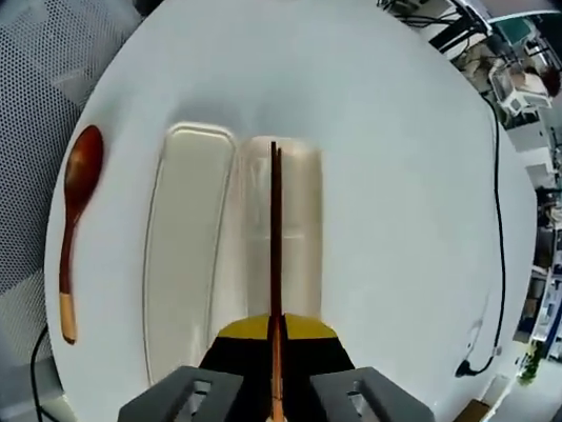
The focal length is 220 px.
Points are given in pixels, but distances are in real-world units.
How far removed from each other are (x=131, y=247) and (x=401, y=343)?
0.27 m

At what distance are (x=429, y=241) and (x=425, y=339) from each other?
0.404 feet

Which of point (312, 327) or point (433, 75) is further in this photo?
point (433, 75)

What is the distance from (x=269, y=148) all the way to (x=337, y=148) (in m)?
0.06

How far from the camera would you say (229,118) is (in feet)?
0.50

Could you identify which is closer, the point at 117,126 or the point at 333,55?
the point at 117,126

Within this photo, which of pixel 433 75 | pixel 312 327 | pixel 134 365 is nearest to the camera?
pixel 312 327

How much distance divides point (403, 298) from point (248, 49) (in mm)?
272

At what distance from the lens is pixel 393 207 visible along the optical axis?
0.598 feet

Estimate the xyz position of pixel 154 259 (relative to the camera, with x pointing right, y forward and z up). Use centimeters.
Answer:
(-8.7, 13.3, -3.3)

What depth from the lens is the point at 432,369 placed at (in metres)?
0.20

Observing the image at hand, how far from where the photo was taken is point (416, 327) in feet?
0.62

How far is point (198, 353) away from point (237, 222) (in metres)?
0.10

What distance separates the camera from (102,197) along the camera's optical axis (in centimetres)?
12.5

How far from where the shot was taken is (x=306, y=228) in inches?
6.22

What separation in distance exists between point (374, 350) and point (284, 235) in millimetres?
150

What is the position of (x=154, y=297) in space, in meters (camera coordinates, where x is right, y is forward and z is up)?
(-0.089, 0.131, -0.061)

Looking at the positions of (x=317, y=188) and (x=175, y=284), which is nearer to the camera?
(x=175, y=284)

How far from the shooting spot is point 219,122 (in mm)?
150

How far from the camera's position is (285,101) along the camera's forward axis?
6.44 inches

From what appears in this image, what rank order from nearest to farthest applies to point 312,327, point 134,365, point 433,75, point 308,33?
point 312,327, point 134,365, point 308,33, point 433,75

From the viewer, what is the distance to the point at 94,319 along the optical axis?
0.12 meters

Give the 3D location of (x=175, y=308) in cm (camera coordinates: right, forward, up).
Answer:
(-7.4, 13.4, -6.9)
